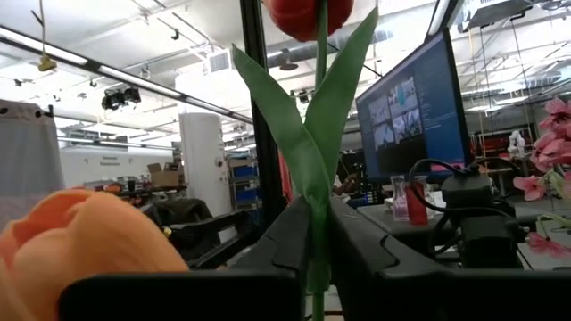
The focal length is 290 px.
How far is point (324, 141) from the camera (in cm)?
10.8
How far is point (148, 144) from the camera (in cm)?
488.0
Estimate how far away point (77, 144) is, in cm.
442.4
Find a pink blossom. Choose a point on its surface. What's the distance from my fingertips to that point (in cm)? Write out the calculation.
Where the fingertips would meet: at (316, 211), depth: about 10.9 cm
Pink blossom: at (528, 184), depth: about 29.9 cm
Forward = object depth - fingertip depth = 29.9 - 10.9 = 19.0 cm
Right of the fingertips: about 24.0 cm
Down from the fingertips: about 0.5 cm
Distance = sqrt(forward^2 + right^2 + down^2) = sqrt(19.0^2 + 24.0^2 + 0.5^2) = 30.6 cm
